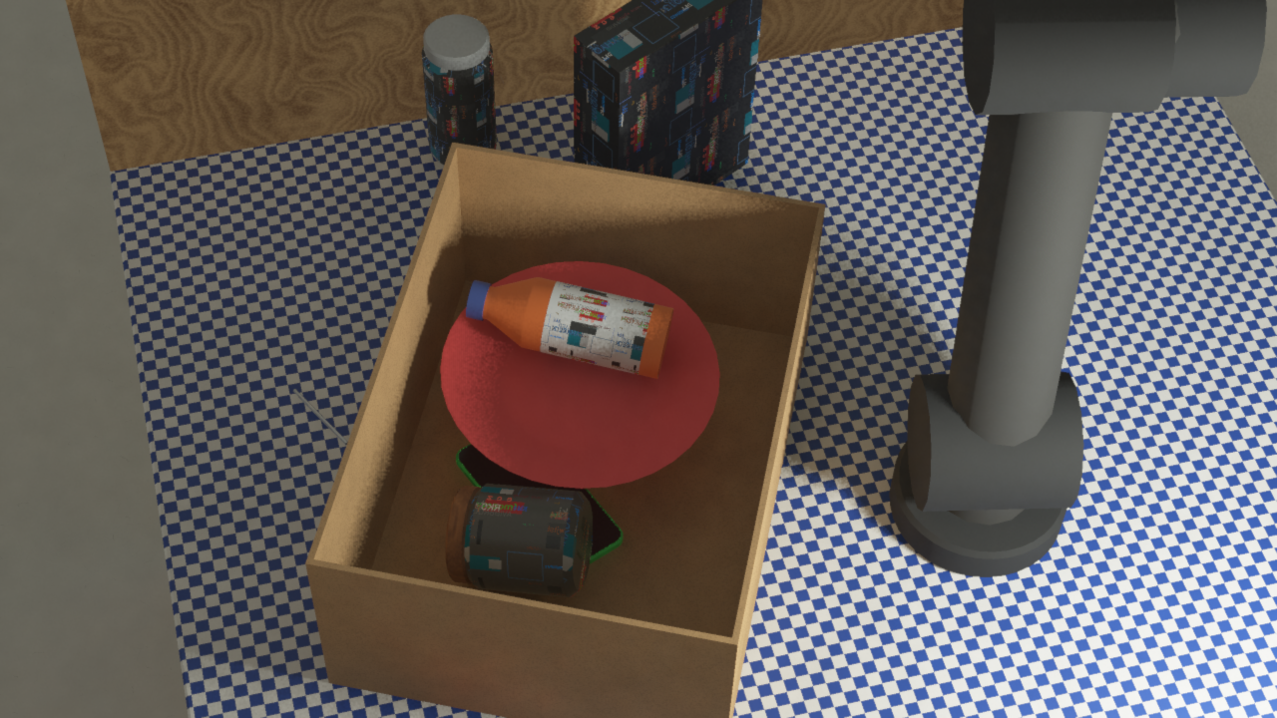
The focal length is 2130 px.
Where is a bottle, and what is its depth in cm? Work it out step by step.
Location: (577, 323)
Opposite edges: (468, 298), (665, 343)
Apparent size = sqrt((665 - 468)^2 + (343 - 298)^2) = 202 px
Physical size: about 15.8 cm
Depth = focal length * physical size / apparent size = 2130 * 15.8 / 202 = 166.6 cm
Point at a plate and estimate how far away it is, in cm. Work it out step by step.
Location: (577, 399)
Opposite edges: (441, 374), (718, 374)
Apparent size = 718 - 441 = 277 px
Physical size: about 21.6 cm
Depth = focal length * physical size / apparent size = 2130 * 21.6 / 277 = 166.1 cm
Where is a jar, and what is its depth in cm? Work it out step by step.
Location: (458, 85)
Opposite edges: (425, 91), (493, 85)
Apparent size = sqrt((493 - 425)^2 + (91 - 85)^2) = 68 px
Physical size: about 5.8 cm
Depth = focal length * physical size / apparent size = 2130 * 5.8 / 68 = 181.7 cm
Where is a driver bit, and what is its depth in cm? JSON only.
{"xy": [319, 416], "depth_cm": 173.6}
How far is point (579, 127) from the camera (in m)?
1.777
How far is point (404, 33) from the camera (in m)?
2.038
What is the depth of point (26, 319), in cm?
287.5
